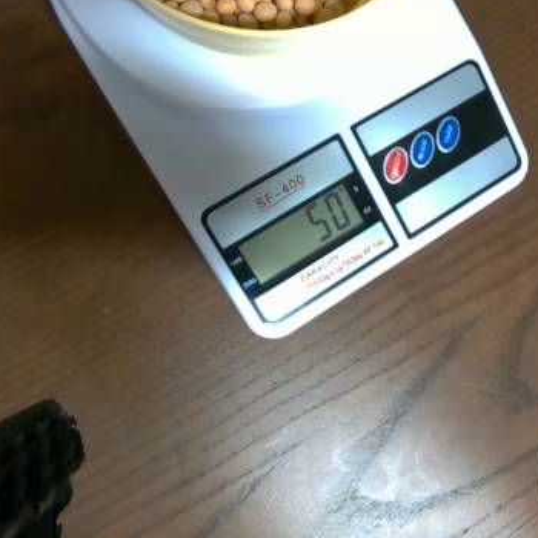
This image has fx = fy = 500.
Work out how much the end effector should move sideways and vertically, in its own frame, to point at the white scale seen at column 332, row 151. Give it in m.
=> You'd move 0.007 m right and 0.022 m up.
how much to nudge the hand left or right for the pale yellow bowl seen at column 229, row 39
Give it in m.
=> Estimate: 0.027 m left.
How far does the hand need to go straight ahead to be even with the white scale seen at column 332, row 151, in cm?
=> 13.8 cm.
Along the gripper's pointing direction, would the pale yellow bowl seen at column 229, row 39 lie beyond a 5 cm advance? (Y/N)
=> Y
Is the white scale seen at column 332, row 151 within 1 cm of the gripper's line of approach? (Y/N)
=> N
